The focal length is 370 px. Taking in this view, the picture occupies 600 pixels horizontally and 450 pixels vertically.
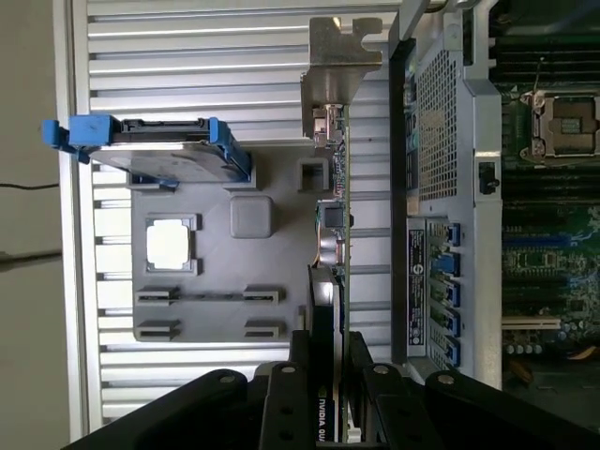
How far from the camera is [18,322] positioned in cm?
127.8

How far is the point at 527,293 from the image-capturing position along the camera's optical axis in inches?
14.62

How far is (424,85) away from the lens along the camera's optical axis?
315mm

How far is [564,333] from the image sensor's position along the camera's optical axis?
1.203 feet

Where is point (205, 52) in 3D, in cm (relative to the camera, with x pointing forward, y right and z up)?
(39.3, -10.1, 18.8)

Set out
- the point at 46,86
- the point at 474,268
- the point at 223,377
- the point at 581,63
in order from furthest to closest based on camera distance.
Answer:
the point at 46,86 > the point at 581,63 > the point at 474,268 > the point at 223,377

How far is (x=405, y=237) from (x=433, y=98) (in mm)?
139

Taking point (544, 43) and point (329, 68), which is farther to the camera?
point (544, 43)

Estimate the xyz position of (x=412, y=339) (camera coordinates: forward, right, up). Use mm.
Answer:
(379, 114, -114)

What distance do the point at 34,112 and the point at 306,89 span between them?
1490 mm

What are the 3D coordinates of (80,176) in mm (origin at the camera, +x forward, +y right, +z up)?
(397, -238, 57)

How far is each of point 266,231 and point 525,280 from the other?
28.2 cm

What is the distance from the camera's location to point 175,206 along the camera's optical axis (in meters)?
0.389

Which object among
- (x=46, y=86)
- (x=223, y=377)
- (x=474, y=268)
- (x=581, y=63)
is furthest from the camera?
(x=46, y=86)

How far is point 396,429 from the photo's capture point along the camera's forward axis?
8.1cm

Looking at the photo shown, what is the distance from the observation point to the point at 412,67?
347mm

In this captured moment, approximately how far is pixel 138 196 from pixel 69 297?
0.444 ft

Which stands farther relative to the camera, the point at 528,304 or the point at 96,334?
the point at 96,334

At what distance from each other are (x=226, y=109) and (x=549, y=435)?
1.255 ft

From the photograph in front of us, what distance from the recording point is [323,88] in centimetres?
14.3

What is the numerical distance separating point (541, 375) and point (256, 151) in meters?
0.337

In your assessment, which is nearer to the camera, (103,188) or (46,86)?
(103,188)

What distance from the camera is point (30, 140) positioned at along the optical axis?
1.266m
